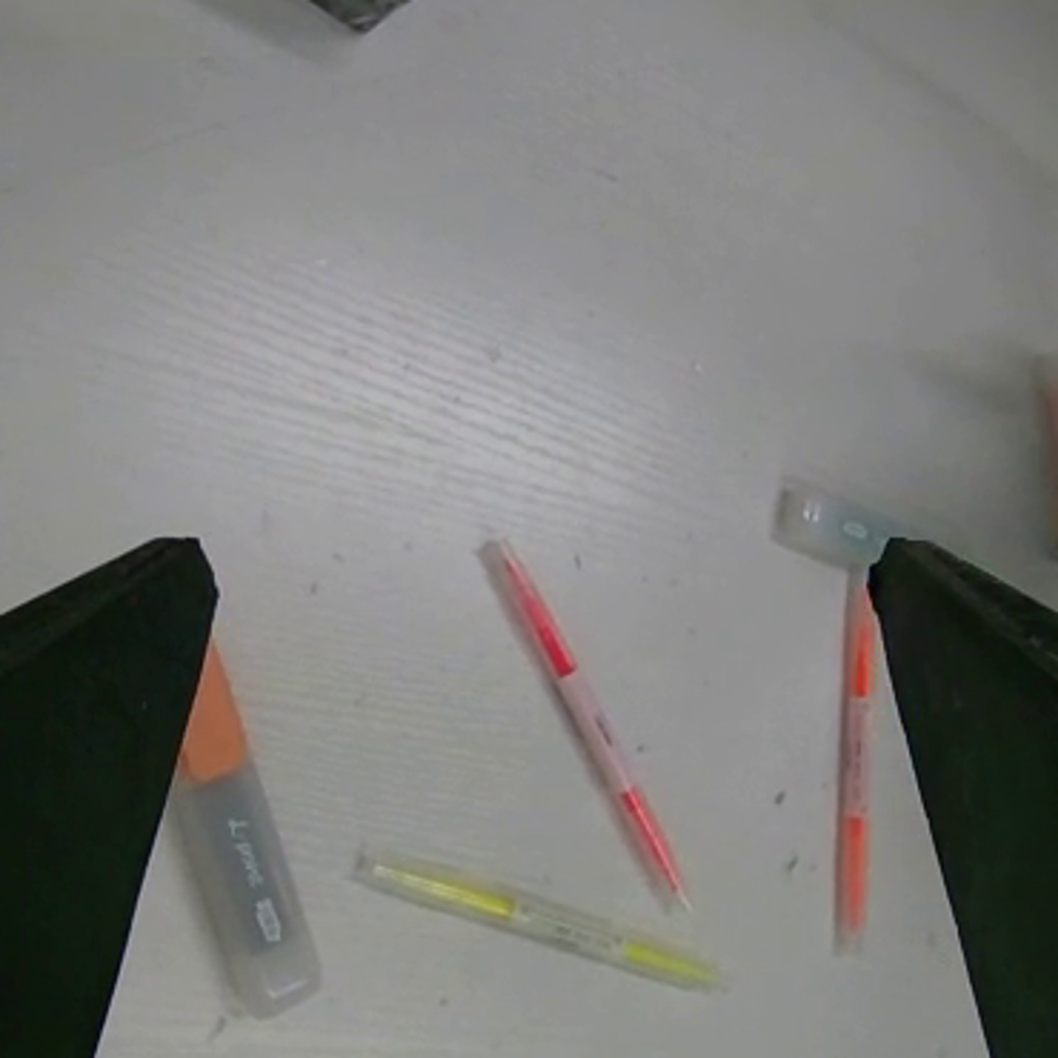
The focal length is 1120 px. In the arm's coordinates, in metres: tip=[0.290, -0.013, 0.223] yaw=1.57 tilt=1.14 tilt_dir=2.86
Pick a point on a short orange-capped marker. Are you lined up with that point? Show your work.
Short orange-capped marker: pixel (235, 839)
Where the gripper would land if it went straight down: (185, 603)
Error right in the image ≈ 0.016 m
Error up in the image ≈ -0.067 m
Image right, in the arm's axes = (cos(yaw), sin(yaw)) = (cos(1.57), sin(1.57)) = (0.001, 1.000)
Image up, in the arm's axes = (-sin(yaw), cos(yaw)) = (-1.000, 0.001)
Move = error right · image right + error up · image up = 0.016 · (0.001, 1.000) + (-0.067) · (-1.000, 0.001) = (0.067, 0.016) m
New position = tip + move = (0.290, -0.013) + (0.067, 0.016) = (0.357, 0.003) m
Length of the move = √(0.067² + 0.016²) = 0.069 m
Lined up (within 0.02 m)? 0.069 ≥ 0.02, so no
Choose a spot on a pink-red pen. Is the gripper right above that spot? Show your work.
Pink-red pen: pixel (584, 719)
Where the gripper would land if it went straight down: (185, 603)
Error right in the image ≈ 0.137 m
Error up in the image ≈ -0.038 m
Image right, in the arm's axes = (cos(yaw), sin(yaw)) = (cos(1.57), sin(1.57)) = (0.001, 1.000)
Image up, in the arm's axes = (-sin(yaw), cos(yaw)) = (-1.000, 0.001)
Move = error right · image right + error up · image up = 0.137 · (0.001, 1.000) + (-0.038) · (-1.000, 0.001) = (0.038, 0.137) m
New position = tip + move = (0.290, -0.013) + (0.038, 0.137) = (0.328, 0.124) m
Length of the move = √(0.038² + 0.137²) = 0.142 m
Lined up (within 0.02 m)? 0.142 ≥ 0.02, so no
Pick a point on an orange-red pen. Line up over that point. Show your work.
Orange-red pen: pixel (850, 767)
Where the gripper would land if it went straight down: (185, 603)
Error right in the image ≈ 0.269 m
Error up in the image ≈ -0.064 m
Image right, in the arm's axes = (cos(yaw), sin(yaw)) = (cos(1.57), sin(1.57)) = (0.001, 1.000)
Image up, in the arm's axes = (-sin(yaw), cos(yaw)) = (-1.000, 0.001)
Move = error right · image right + error up · image up = 0.269 · (0.001, 1.000) + (-0.064) · (-1.000, 0.001) = (0.064, 0.269) m
New position = tip + move = (0.290, -0.013) + (0.064, 0.269) = (0.354, 0.256) m
Length of the move = √(0.064² + 0.269²) = 0.277 m
Lined up to begin with (within 0.02 m)? 0.277 ≥ 0.02, so no
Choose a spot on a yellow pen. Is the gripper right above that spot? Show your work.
Yellow pen: pixel (536, 922)
Where the gripper would land if it went straight down: (185, 603)
Error right in the image ≈ 0.122 m
Error up in the image ≈ -0.106 m
Image right, in the arm's axes = (cos(yaw), sin(yaw)) = (cos(1.57), sin(1.57)) = (0.001, 1.000)
Image up, in the arm's axes = (-sin(yaw), cos(yaw)) = (-1.000, 0.001)
Move = error right · image right + error up · image up = 0.122 · (0.001, 1.000) + (-0.106) · (-1.000, 0.001) = (0.106, 0.122) m
New position = tip + move = (0.290, -0.013) + (0.106, 0.122) = (0.396, 0.109) m
Length of the move = √(0.106² + 0.122²) = 0.162 m
Lined up (within 0.02 m)? 0.162 ≥ 0.02, so no
